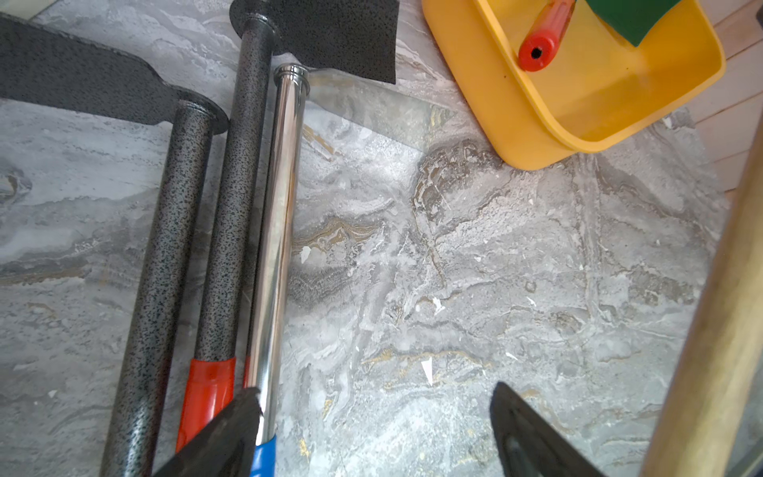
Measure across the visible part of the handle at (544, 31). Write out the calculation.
Real span ≈ 2.2 cm
Edges: (532, 25), (561, 41)
Span in pixels = sqrt((561 - 532)^2 + (41 - 25)^2) = 33 px
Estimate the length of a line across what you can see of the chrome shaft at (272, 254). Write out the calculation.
Real span ≈ 1.9 cm
Edges: (259, 253), (290, 256)
Span in pixels = sqrt((290 - 259)^2 + (256 - 253)^2) = 31 px
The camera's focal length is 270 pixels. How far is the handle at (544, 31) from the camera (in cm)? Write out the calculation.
Distance from the camera = focal length * real span / span in pixels = 270 * 2.2 / 33 = 18.0 cm
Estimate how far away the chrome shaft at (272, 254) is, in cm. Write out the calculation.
Distance from the camera = focal length * real span / span in pixels = 270 * 1.9 / 31 = 16.5 cm
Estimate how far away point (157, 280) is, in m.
0.150
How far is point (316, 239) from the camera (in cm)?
20.8
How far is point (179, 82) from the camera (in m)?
0.202
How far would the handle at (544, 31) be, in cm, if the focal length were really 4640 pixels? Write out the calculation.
Distance from the camera = focal length * real span / span in pixels = 4640 * 2.2 / 33 = 309.3 cm
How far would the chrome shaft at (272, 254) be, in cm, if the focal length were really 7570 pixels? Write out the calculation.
Distance from the camera = focal length * real span / span in pixels = 7570 * 1.9 / 31 = 464.0 cm
